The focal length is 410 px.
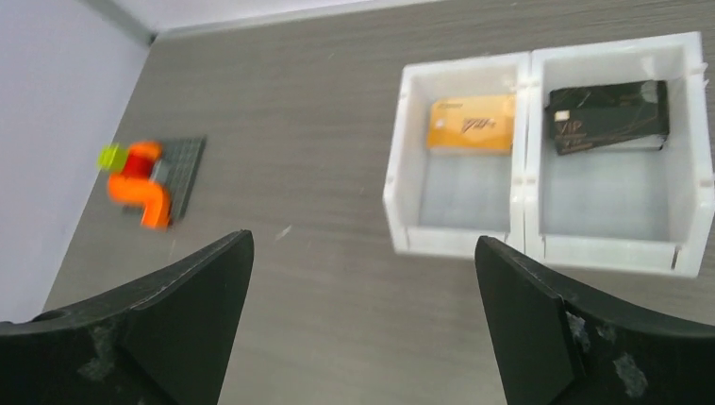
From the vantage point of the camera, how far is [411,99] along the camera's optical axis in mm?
405

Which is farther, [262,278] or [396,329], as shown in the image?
[262,278]

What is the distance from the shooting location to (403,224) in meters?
0.394

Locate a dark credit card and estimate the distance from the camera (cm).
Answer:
[609, 117], 35.5 cm

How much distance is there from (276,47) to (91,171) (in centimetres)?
42.5

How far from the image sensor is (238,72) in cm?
64.6

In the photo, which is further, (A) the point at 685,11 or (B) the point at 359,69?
(B) the point at 359,69

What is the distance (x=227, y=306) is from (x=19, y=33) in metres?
0.774

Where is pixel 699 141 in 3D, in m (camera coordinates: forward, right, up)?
(0.277, 0.241, 0.043)

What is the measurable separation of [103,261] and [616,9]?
2.494 ft

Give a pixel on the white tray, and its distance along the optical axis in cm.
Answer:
(457, 242), 37.0 cm

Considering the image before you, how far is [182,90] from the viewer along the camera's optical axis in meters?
0.695

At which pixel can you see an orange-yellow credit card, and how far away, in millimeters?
(472, 125), 409 millimeters

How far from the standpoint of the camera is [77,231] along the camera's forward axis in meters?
0.692

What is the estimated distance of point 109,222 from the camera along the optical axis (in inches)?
26.05

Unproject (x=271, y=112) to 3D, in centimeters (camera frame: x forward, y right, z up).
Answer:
(58.5, -12.3, 12.8)

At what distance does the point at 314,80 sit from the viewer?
0.568 metres

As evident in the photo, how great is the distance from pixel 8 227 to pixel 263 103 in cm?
46.8

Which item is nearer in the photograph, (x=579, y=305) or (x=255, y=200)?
(x=579, y=305)

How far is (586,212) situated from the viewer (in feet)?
1.204
